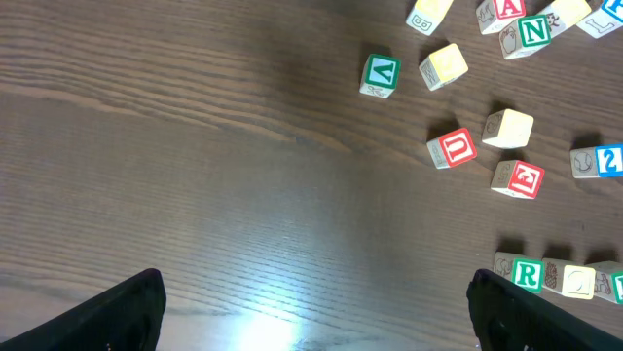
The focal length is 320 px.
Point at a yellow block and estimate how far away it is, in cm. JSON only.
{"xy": [446, 58], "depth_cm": 29.9}
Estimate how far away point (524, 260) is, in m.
0.30
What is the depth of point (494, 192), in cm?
32.7
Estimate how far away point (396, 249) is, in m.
0.32
